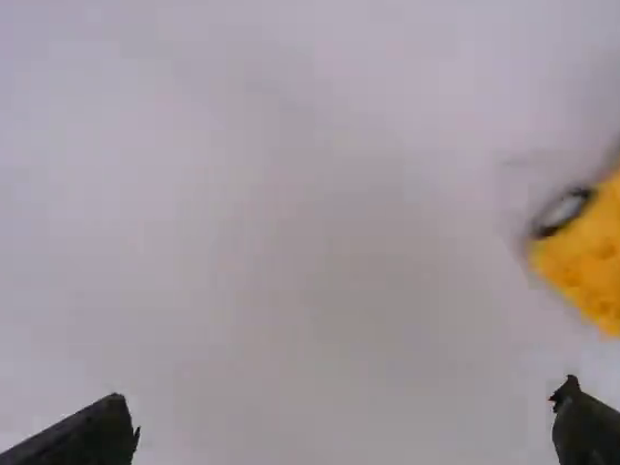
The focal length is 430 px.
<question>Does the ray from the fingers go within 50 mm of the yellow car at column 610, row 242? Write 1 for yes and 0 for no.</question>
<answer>0</answer>
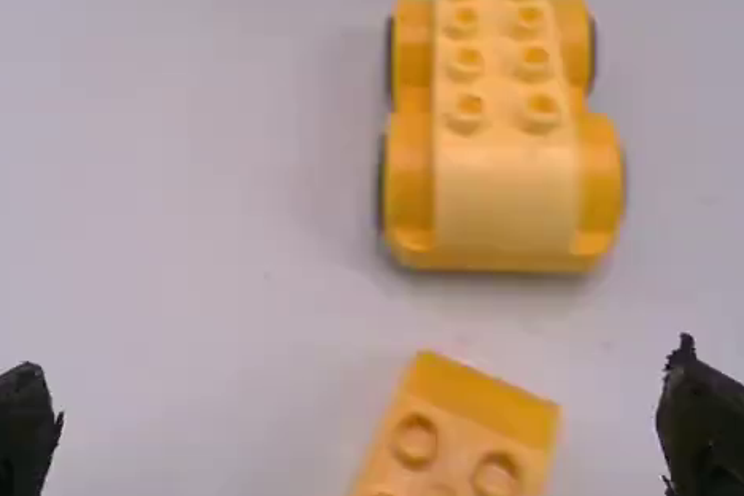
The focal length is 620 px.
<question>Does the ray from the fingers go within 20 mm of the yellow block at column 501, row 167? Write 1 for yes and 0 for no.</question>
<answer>0</answer>
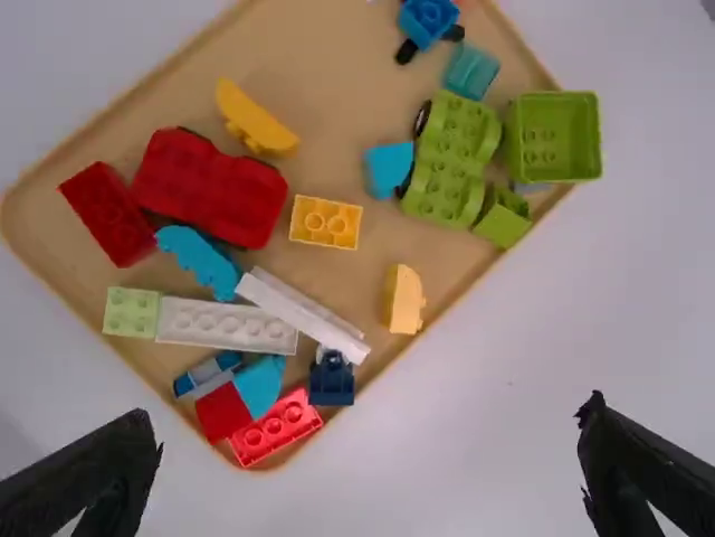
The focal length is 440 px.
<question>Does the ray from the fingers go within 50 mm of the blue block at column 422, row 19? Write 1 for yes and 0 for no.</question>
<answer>0</answer>
